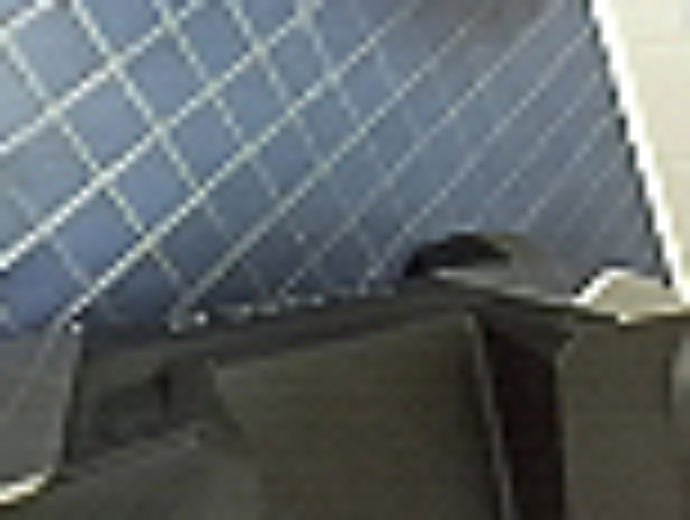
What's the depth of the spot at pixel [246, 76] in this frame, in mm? 610
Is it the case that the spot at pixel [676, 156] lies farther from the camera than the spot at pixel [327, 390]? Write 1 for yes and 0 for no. 1
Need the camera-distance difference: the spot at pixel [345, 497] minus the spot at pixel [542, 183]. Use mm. -493
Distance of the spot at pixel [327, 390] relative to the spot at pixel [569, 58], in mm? 626
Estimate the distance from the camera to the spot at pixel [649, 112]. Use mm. 941
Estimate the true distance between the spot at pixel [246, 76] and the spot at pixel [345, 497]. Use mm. 350
